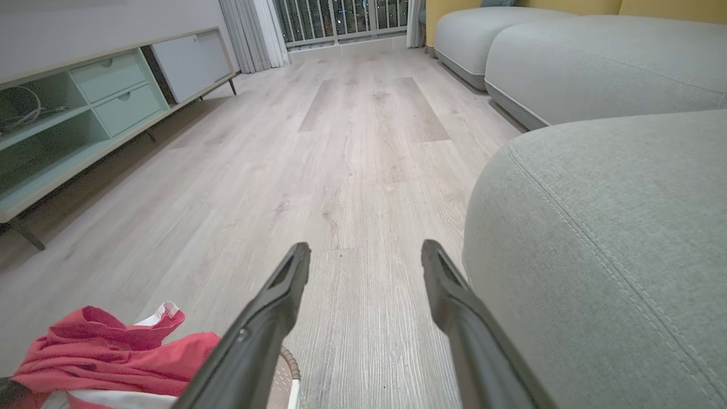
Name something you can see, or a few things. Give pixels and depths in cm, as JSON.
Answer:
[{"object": "seat", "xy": [602, 227], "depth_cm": 23.2}]

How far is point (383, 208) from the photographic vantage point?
890mm

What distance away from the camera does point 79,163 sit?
111.0cm

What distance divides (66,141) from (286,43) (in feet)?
10.380

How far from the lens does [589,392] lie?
205 mm

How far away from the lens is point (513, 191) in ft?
1.111

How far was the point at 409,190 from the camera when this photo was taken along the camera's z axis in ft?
3.149

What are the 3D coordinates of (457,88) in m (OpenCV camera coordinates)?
(0.619, -0.757, 1.840)

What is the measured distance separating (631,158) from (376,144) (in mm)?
1081

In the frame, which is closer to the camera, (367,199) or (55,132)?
(367,199)

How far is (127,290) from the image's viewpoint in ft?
2.464

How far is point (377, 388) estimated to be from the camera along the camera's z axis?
18.82 inches

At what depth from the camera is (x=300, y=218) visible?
35.77 inches

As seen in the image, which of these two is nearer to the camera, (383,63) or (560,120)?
(560,120)

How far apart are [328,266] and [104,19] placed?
7.211 feet

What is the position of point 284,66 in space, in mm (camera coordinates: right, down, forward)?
(-1029, -1822, 3713)

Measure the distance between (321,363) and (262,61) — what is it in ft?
12.736

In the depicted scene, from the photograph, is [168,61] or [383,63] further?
[383,63]
